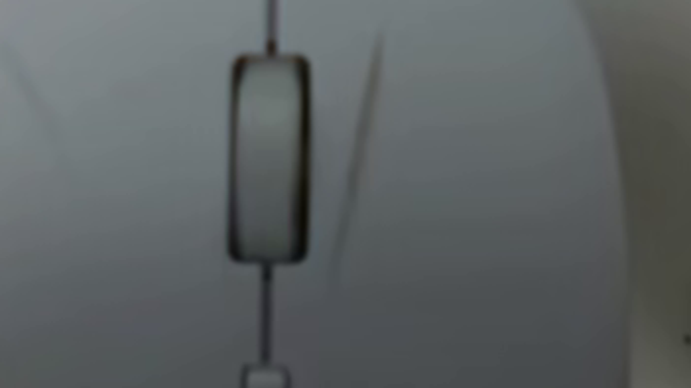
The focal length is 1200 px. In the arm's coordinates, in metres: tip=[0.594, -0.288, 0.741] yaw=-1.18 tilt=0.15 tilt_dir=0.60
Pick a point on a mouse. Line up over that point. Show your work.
Mouse: pixel (272, 211)
Going straight down, the gripper lands at: (316, 332)
Gap right in the picture ≈ -0.005 m
Gap up in the picture ≈ 0.019 m
Picture right, in the arm's axes = (cos(yaw), sin(yaw)) = (cos(-1.18), sin(-1.18)) = (0.381, -0.925)
Picture up, in the arm's axes = (-sin(yaw), cos(yaw)) = (0.925, 0.381)
Move = gap right · picture right + gap up · picture up = -0.005 · (0.381, -0.925) + 0.019 · (0.925, 0.381) = (0.016, 0.012) m
New position = tip + move = (0.594, -0.288) + (0.016, 0.012) = (0.610, -0.276) m
Distance to move = √(0.016² + 0.012²) = 0.02000 m
Lined up before the move (within 0.02 m)? 0.02000 ≥ 0.02, so no
